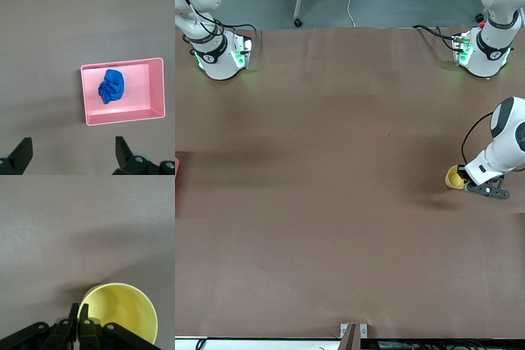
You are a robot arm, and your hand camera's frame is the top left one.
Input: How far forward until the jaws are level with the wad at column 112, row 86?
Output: Approx. 16.8 inches.
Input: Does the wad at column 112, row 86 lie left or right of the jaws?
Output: It's right for the wad at column 112, row 86.
